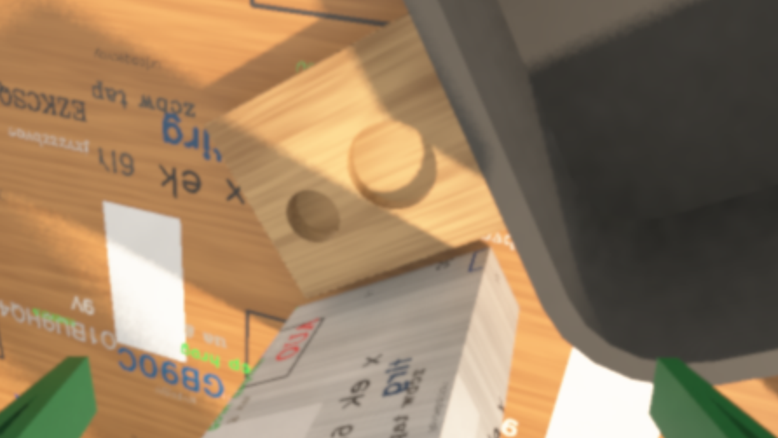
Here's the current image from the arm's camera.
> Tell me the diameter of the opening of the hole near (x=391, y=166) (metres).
Around 0.03 meters.
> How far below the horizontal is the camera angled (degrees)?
Around 61 deg.
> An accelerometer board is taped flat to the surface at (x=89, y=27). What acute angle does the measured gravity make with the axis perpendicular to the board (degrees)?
Around 0 deg.
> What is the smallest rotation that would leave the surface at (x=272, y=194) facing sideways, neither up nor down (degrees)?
Around 90 deg.
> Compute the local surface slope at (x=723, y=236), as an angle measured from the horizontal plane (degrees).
Around 90 deg.
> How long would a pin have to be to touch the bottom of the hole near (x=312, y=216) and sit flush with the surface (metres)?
Around 0.01 meters.
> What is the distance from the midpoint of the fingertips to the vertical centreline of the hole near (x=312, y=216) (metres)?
Around 0.07 meters.
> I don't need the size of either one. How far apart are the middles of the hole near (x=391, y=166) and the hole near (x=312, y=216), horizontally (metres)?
Around 0.04 meters.
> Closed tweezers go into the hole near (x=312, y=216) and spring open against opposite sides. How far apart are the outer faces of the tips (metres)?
Around 0.02 meters.
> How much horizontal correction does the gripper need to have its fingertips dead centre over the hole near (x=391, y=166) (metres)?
Around 0.03 meters.
